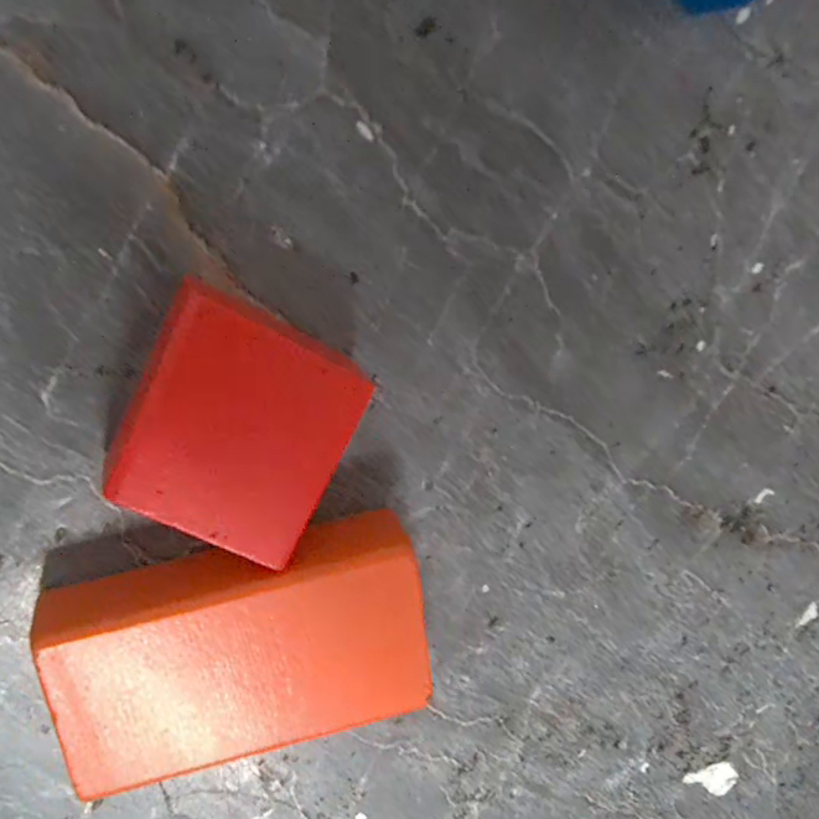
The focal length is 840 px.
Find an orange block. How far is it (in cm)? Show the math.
Location: (203, 661)
Edge pixels: (47, 702), (422, 598)
Size in the image = √((422 − 47)² + (702 − 598)²) = 389 px
Physical size ≈ 6.0 cm
Depth = focal length × physical size ÷ size in the image = 840 × 6.0 ÷ 389 = 13.0 cm
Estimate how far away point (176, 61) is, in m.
0.114
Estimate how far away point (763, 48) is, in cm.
12.9
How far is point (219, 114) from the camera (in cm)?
11.8
